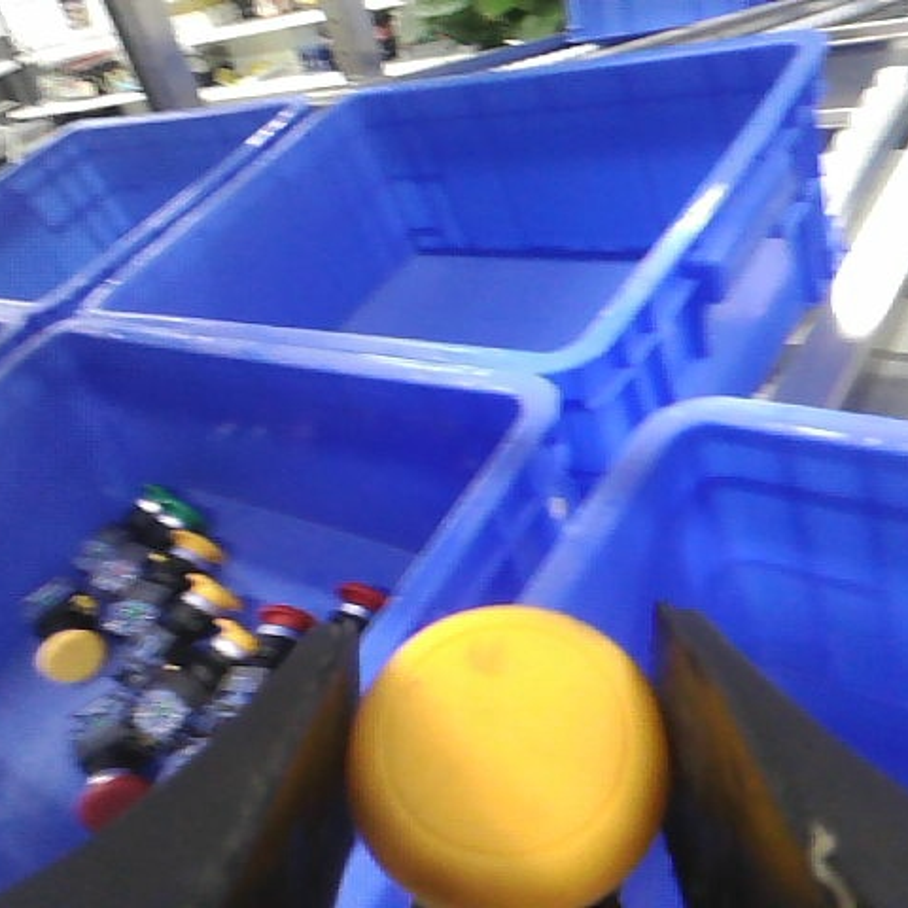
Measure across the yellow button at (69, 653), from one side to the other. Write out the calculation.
Real size ≈ 3.5 cm
Edges: (69, 630), (69, 681)
Size in the image = 681 − 630 = 51 px
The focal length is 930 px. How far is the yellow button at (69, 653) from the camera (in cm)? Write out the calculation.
Depth = focal length × real size ÷ size in the image = 930 × 3.5 ÷ 51 = 63.8 cm
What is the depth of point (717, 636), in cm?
10.4
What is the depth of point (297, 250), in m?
0.788
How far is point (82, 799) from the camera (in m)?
0.497
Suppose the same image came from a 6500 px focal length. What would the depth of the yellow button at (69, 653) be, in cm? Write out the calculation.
Depth = focal length × real size ÷ size in the image = 6500 × 3.5 ÷ 51 = 446.1 cm
